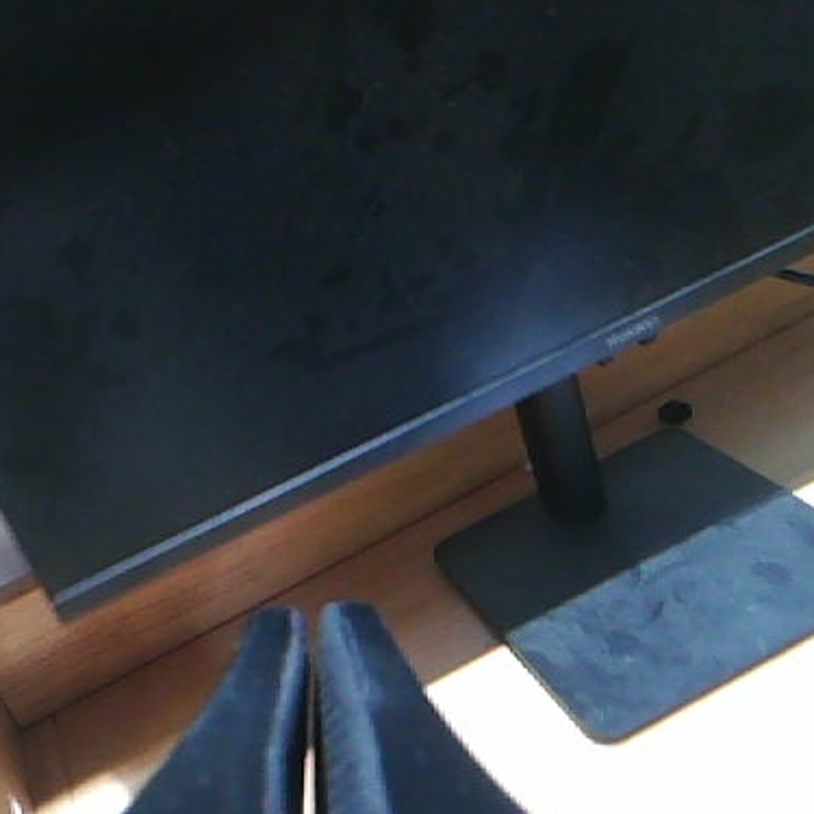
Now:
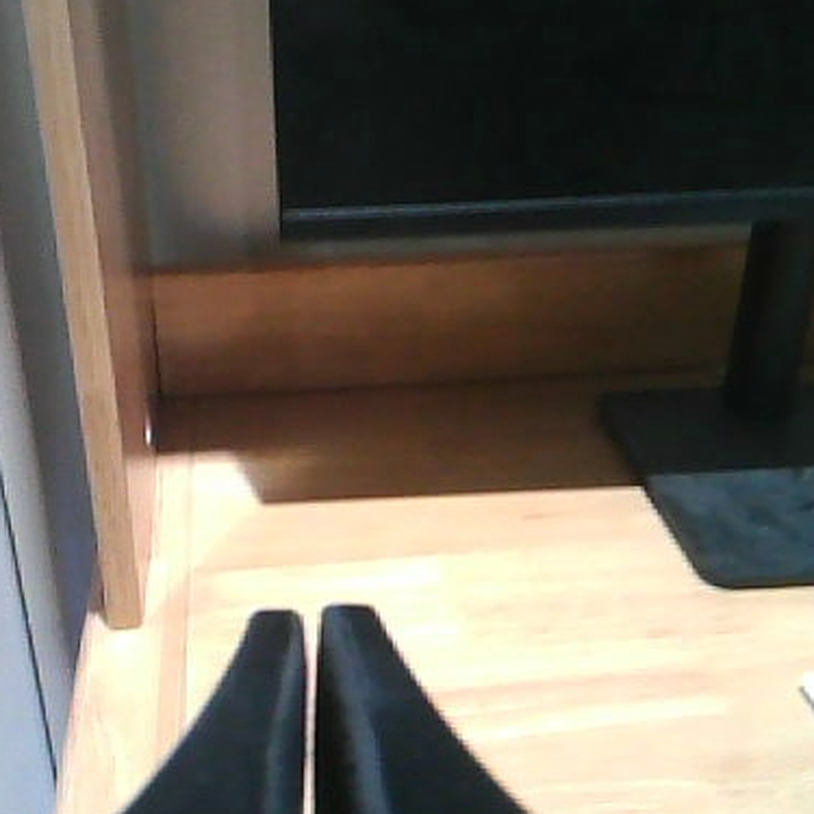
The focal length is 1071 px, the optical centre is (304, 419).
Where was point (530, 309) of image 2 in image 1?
[338, 491]
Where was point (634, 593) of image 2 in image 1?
[538, 788]
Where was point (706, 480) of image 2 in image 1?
[559, 617]
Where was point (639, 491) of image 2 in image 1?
[505, 652]
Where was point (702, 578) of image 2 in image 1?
[591, 740]
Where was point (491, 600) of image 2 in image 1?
out of view
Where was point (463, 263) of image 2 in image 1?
hidden
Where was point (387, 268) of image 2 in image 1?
hidden
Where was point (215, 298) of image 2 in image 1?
[32, 616]
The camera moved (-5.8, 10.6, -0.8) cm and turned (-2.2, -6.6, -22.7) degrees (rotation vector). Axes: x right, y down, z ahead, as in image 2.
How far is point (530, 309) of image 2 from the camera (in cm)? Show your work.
Match in image 1: (338, 491)
Lens distortion: small
With the camera's turn undone = (338, 491) rotated by (2.2, 6.6, 22.7) degrees = (436, 483)
Parallax in y = 483 - 309 = 174 px
Pixels from centre = 483 - 419 = 64 px
Depth = (focal length · move down - pixels from centre · move ahead) / parallax = (1071 · 10.6 - 64 · (-0.8)) / 174 = (11352.6 - (-51.2)) / 174 = 11403.8 / 174 = 65.5 cm
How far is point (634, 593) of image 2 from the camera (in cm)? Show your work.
Match in image 1: (538, 788)
Lens distortion: small
With the camera's turn undone = (538, 788) rotated by (2.2, 6.6, 22.7) degrees = (507, 838)
Parallax in y = 838 - 593 = 245 px
Pixels from centre = 838 - 419 = 419 px
Depth = (focal length · move down - pixels from centre · move ahead) / parallax = (1071 · 10.6 - 419 · (-0.8)) / 245 = (11352.6 - (-335.2)) / 245 = 11687.8 / 245 = 47.7 cm
